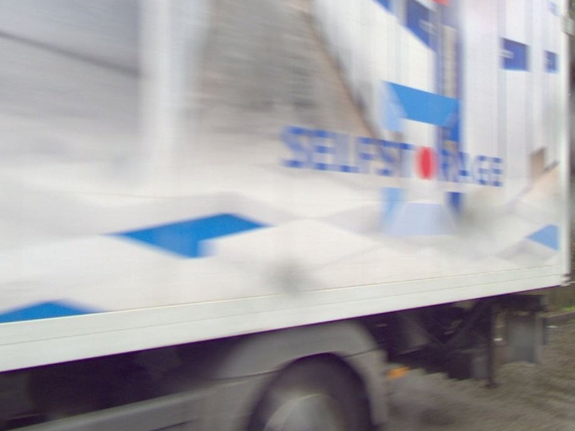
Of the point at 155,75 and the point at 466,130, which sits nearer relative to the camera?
the point at 155,75

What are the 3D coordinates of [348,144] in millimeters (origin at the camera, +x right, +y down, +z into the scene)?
(306, -341, 3092)

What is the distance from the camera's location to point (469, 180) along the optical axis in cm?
380

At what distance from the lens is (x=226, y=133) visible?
8.50 feet

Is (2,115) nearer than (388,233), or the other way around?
(2,115)

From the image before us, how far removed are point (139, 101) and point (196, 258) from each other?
2.02ft

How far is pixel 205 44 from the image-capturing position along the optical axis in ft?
8.18

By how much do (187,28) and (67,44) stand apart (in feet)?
1.60

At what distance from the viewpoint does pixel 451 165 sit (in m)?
3.70

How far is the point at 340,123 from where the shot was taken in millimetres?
3052

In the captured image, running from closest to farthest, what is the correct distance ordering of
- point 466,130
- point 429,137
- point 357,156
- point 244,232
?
1. point 244,232
2. point 357,156
3. point 429,137
4. point 466,130

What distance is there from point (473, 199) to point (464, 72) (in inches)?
29.3

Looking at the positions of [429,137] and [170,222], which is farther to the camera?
[429,137]

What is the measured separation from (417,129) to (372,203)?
0.54 meters

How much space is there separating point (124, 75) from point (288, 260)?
1.05 m

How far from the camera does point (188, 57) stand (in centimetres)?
245

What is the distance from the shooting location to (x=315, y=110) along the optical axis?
293cm

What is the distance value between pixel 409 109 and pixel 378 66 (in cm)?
32

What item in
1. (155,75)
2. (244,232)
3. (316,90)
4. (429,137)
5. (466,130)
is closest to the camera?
(155,75)

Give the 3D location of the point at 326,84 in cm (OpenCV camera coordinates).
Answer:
(19, -61, 299)

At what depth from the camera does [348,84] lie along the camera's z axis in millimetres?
3059

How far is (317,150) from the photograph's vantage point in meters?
2.94

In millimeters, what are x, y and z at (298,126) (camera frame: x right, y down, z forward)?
(51, -393, 2868)
